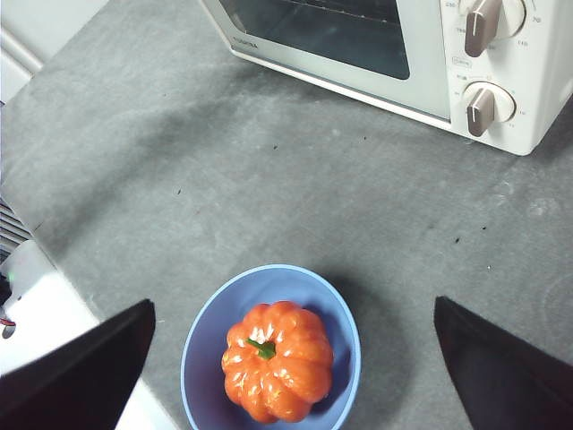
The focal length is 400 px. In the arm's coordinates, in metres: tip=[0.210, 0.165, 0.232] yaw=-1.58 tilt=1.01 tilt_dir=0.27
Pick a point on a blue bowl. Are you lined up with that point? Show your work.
Blue bowl: at (342, 382)
Where the gripper would land if lowered straight down: (408, 407)
Gap right in the picture: about -0.043 m
Gap up in the picture: about 0.018 m
Picture right, in the arm's axes = (cos(yaw), sin(yaw)) = (cos(-1.58), sin(-1.58)) = (-0.009, -1.000)
Picture up, in the arm's axes = (-sin(yaw), cos(yaw)) = (1.000, -0.009)
Move = gap right * picture right + gap up * picture up = -0.043 * (-0.009, -1.000) + 0.018 * (1.000, -0.009) = (0.018, 0.043) m
New position = tip + move = (0.210, 0.165) + (0.018, 0.043) = (0.228, 0.208) m
Length of the move = sqrt(0.018^2 + 0.043^2) = 0.047 m
Lined up (within 0.02 m)? 0.047 >= 0.02, so no
